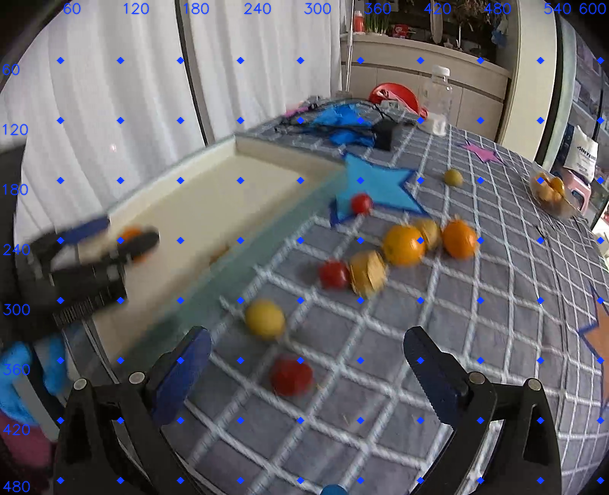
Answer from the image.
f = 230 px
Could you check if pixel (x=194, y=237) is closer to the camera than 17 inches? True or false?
True
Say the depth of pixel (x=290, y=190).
10.3 inches
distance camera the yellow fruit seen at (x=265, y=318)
5.7 inches
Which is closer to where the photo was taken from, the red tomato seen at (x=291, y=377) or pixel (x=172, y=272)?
The red tomato seen at (x=291, y=377)
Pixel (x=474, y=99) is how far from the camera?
35.8 inches
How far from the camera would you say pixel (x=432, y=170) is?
11.5 inches
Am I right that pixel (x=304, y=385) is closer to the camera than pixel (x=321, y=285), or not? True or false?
True
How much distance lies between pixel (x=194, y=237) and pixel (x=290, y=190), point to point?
4.7 inches
